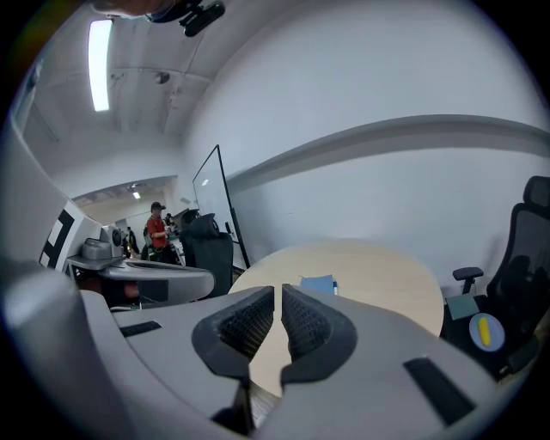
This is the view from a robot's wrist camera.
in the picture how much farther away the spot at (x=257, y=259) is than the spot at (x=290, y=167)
70.7 cm
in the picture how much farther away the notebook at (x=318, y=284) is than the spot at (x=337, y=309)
48.1 cm
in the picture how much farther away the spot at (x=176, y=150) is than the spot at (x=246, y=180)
85.5 cm
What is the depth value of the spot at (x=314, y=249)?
93.8 cm
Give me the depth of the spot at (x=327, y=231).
107.1 cm
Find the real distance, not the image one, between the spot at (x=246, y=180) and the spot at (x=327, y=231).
111.2 cm
